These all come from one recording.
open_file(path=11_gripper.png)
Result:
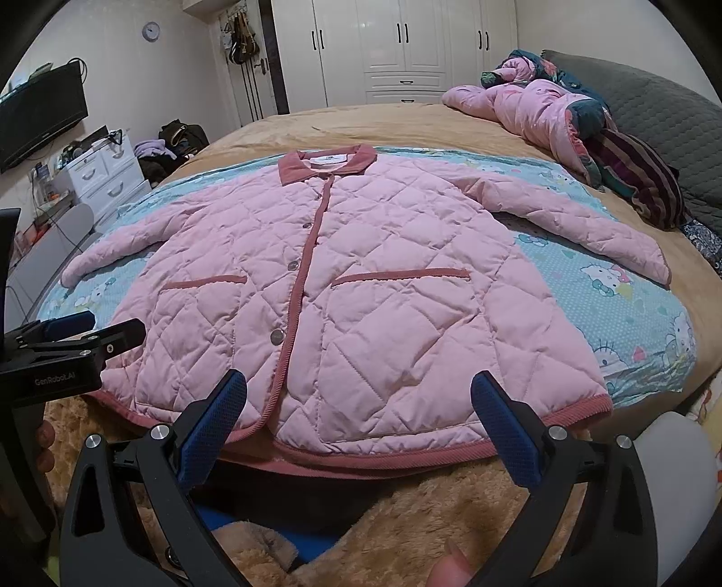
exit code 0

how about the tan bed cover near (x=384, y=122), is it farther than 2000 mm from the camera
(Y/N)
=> N
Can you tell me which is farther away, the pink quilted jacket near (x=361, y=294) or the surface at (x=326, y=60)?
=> the surface at (x=326, y=60)
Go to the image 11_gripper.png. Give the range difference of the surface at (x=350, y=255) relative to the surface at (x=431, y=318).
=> 89 mm
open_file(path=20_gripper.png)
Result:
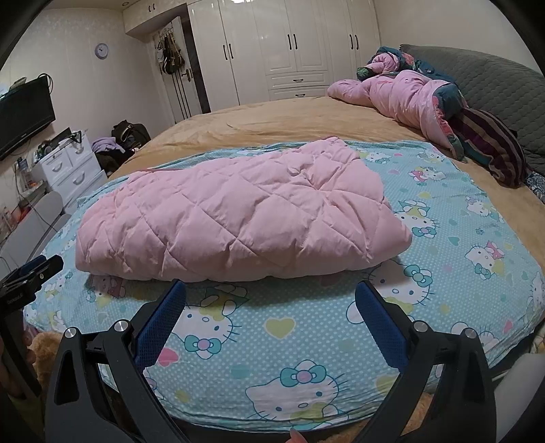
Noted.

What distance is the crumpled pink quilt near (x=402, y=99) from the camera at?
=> 672 mm
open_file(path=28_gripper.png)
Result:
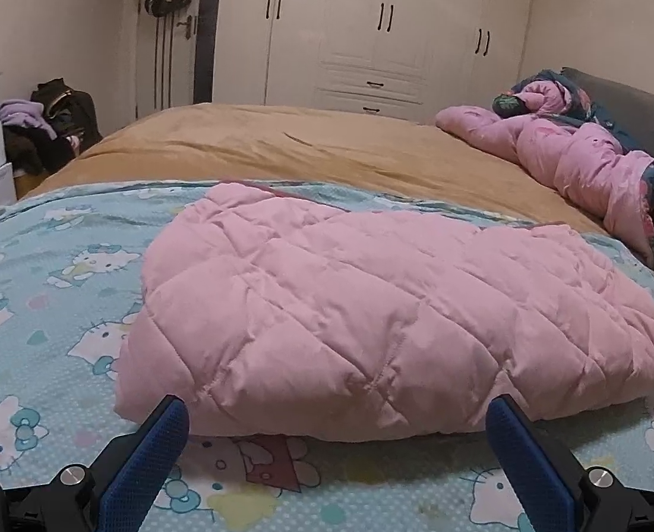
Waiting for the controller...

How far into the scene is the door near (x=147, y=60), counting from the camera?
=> 2568 mm
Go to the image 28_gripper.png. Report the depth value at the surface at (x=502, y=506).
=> 208 mm
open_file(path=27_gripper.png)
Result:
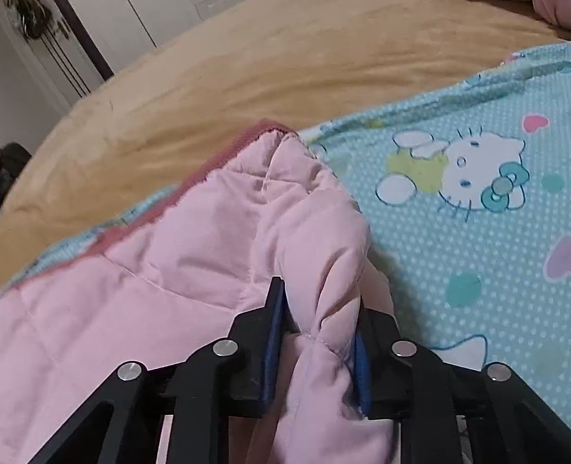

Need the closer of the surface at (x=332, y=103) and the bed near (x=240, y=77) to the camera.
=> the surface at (x=332, y=103)
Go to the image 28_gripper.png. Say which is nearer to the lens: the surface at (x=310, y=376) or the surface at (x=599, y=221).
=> the surface at (x=310, y=376)
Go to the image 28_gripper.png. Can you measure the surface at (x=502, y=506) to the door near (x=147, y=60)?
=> 3542 mm
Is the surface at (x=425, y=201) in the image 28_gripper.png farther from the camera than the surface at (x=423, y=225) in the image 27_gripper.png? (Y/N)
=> Y
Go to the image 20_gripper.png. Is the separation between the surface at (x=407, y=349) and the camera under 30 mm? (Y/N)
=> N
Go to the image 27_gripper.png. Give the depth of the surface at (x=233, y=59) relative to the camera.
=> 570 mm
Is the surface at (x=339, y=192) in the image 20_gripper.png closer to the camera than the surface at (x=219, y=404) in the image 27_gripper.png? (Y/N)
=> N
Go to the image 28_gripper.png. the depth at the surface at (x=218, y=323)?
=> 216 mm
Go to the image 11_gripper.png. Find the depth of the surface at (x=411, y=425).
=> 181 mm
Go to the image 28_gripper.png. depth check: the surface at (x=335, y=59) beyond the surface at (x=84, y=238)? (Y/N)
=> Y
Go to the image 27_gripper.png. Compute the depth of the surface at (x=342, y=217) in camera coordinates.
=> 119 mm
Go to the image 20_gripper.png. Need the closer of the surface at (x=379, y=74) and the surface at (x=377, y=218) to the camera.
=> the surface at (x=377, y=218)
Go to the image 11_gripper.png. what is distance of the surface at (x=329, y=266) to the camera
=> 310 mm
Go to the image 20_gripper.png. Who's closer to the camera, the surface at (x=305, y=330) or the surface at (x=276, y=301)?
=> the surface at (x=305, y=330)
